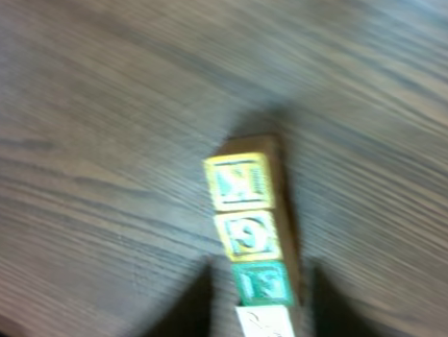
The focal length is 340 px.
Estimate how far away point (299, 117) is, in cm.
18.0
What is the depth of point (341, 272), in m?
0.21
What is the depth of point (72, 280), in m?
0.26
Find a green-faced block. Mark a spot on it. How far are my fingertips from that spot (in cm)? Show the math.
Where the fingertips would meet: pixel (260, 274), depth ≈ 9.5 cm
Green-faced block: pixel (262, 278), depth ≈ 18.1 cm
Ahead = object depth - fingertip depth = 18.1 - 9.5 = 8.6 cm
Right of the fingertips ≈ 0.1 cm
Down from the fingertips ≈ 3.4 cm
Straight-line distance = √(ahead² + right² + down²) = √(8.6² + 0.1² + 3.4²) = 9.2 cm
